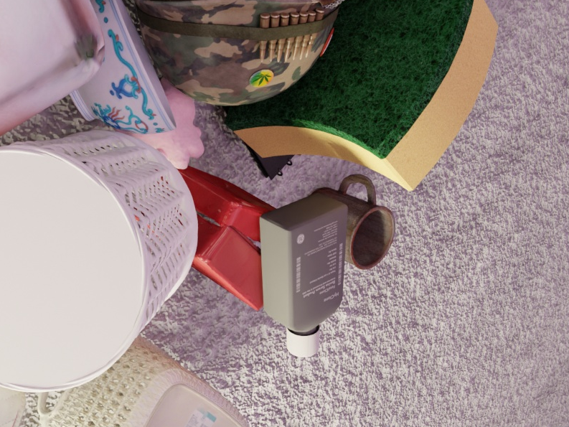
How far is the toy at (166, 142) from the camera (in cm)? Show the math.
Edge pixels: (162, 79), (182, 169)
Real span ≈ 9.9 cm
Span in pixels = √((182 - 162)² + (169 - 79)²) = 92 px
Focal length ≈ 660 px
Distance from the camera = focal length × real span / span in pixels = 660 × 9.9 / 92 = 71.0 cm
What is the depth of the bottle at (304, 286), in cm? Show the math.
Edge pixels: (306, 196), (299, 357)
Real span ≈ 17.1 cm
Span in pixels = √((306 - 299)² + (357 - 196)²) = 161 px
Distance from the camera = focal length × real span / span in pixels = 660 × 17.1 / 161 = 70.1 cm
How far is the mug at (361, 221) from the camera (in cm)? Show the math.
Edge pixels: (342, 180), (382, 259)
Real span ≈ 12.2 cm
Span in pixels = √((382 - 342)² + (259 - 180)²) = 89 px
Distance from the camera = focal length × real span / span in pixels = 660 × 12.2 / 89 = 90.5 cm
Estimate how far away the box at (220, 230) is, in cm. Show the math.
Edge pixels: (179, 170), (261, 308)
Real span ≈ 17.9 cm
Span in pixels = √((261 - 179)² + (308 - 170)²) = 161 px
Distance from the camera = focal length × real span / span in pixels = 660 × 17.9 / 161 = 73.4 cm
